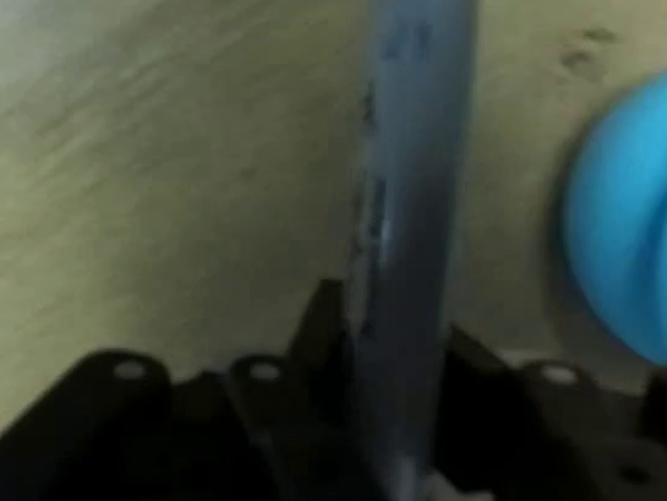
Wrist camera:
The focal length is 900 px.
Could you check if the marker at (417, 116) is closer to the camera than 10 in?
Yes
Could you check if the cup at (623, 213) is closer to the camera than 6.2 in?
No
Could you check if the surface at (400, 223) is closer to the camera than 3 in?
No
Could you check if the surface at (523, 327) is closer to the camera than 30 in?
Yes
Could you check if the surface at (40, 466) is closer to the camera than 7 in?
Yes
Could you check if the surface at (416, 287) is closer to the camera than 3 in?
No
